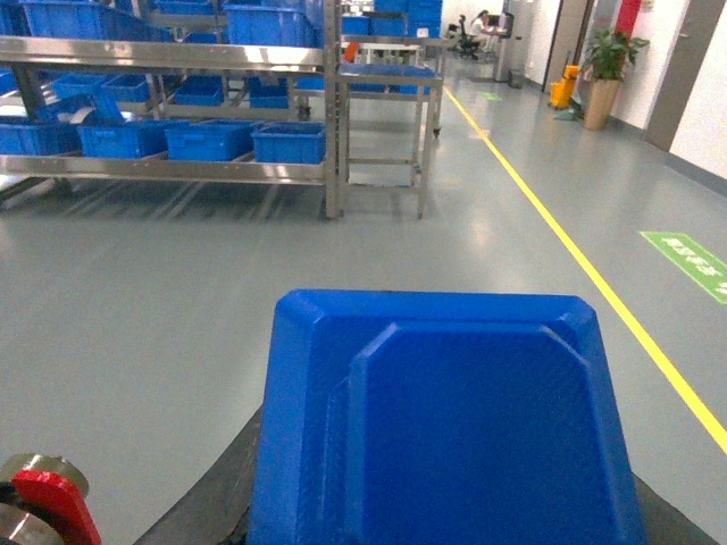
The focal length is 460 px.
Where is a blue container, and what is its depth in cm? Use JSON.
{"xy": [276, 139], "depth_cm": 235.1}
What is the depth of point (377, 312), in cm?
6.6
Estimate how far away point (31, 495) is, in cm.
33.6
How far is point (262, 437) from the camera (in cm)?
6.3
